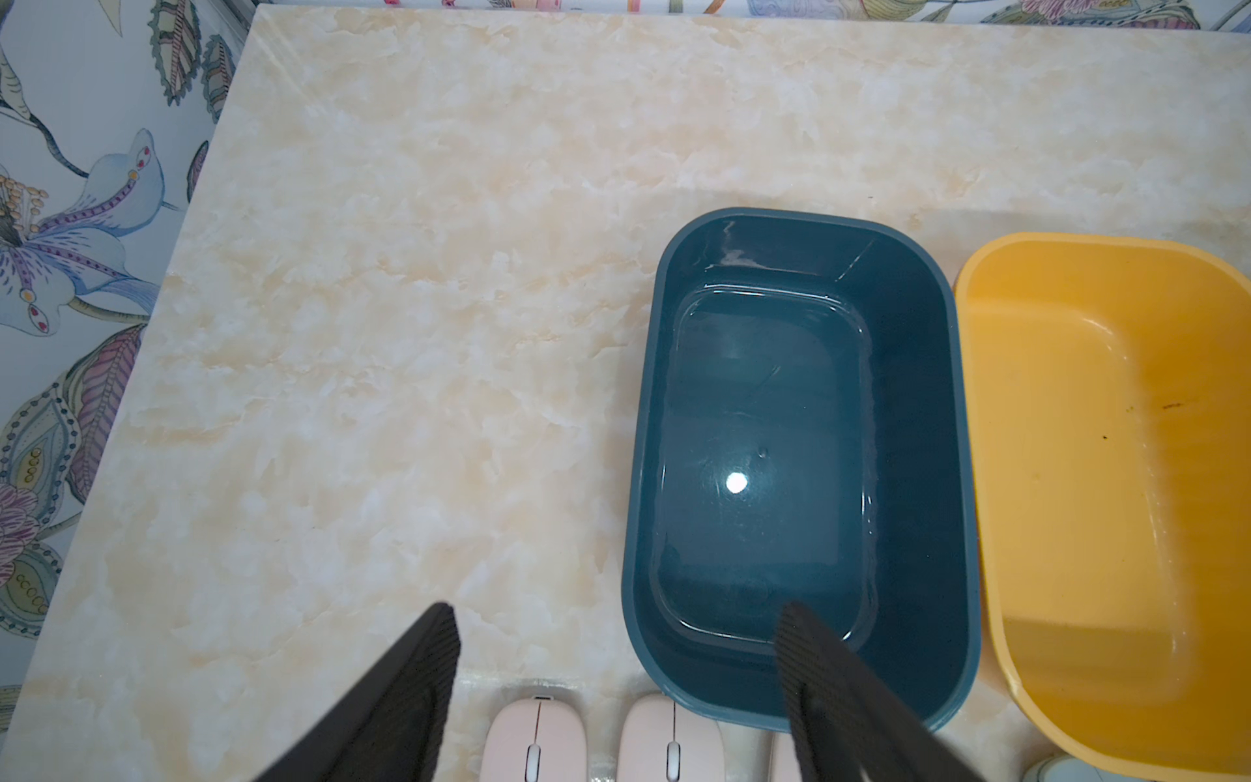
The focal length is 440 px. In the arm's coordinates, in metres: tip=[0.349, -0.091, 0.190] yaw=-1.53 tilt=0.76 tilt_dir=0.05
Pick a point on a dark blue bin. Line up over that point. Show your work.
Dark blue bin: pixel (801, 492)
Going straight down, the gripper lands at: (623, 572)
Offset right in the picture ≈ 0.113 m
Offset up in the picture ≈ 0.037 m
Picture right, in the arm's axes = (cos(yaw), sin(yaw)) = (cos(-1.53), sin(-1.53)) = (0.041, -0.999)
Picture up, in the arm's axes = (-sin(yaw), cos(yaw)) = (0.999, 0.041)
Move = offset right × picture right + offset up × picture up = 0.113 × (0.041, -0.999) + 0.037 × (0.999, 0.041) = (0.042, -0.111) m
Goal = tip + move = (0.349, -0.091) + (0.042, -0.111) = (0.391, -0.202) m
Distance to move = √(0.042² + (-0.111)²) = 0.119 m
Lined up before moving (within 0.02 m)? 0.119 ≥ 0.02, so no
